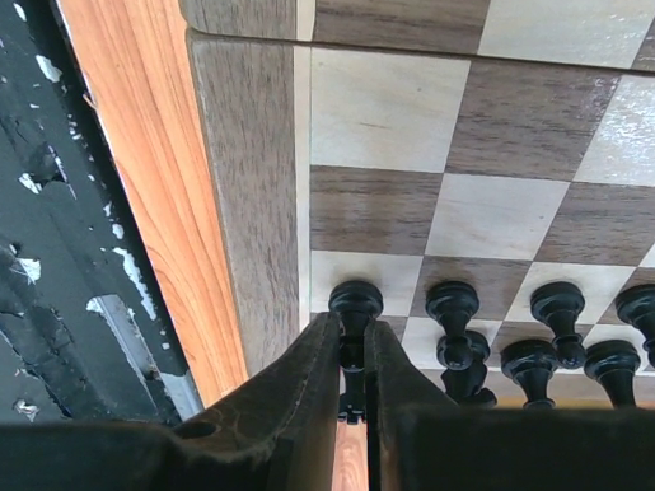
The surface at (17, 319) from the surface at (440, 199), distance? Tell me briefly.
7.0 in or so.
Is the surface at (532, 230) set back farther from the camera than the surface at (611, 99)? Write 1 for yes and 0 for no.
1
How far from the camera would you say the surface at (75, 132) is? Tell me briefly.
I'd estimate 6.1 in.
